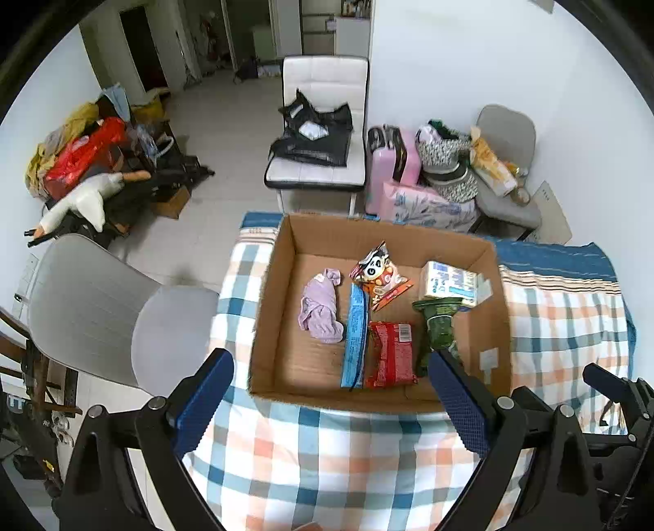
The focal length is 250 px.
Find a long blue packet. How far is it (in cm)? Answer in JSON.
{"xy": [354, 335], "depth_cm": 35.6}
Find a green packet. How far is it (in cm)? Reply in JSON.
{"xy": [437, 327], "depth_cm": 34.0}
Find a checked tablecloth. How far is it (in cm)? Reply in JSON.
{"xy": [335, 462], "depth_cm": 28.6}
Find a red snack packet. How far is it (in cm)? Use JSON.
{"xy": [390, 353], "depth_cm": 34.5}
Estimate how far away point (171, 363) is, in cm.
62.1
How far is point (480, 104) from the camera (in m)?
0.84
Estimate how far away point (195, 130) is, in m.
1.91
